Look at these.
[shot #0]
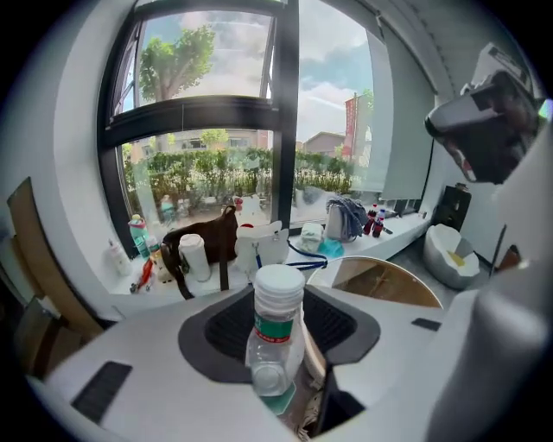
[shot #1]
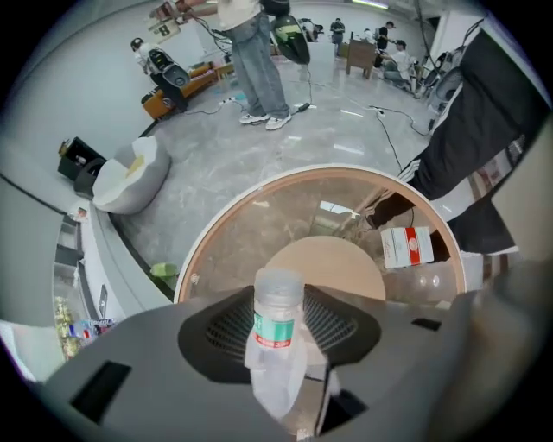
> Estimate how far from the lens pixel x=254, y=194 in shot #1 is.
23.6 cm
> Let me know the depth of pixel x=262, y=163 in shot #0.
75.9 cm
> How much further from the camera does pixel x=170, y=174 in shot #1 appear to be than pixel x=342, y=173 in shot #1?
75.9 cm
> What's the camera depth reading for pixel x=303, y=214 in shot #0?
95.3 cm
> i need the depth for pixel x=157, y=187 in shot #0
62.2 cm
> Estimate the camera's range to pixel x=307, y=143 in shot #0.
63.0 cm
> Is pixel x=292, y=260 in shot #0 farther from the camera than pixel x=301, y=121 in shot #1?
No
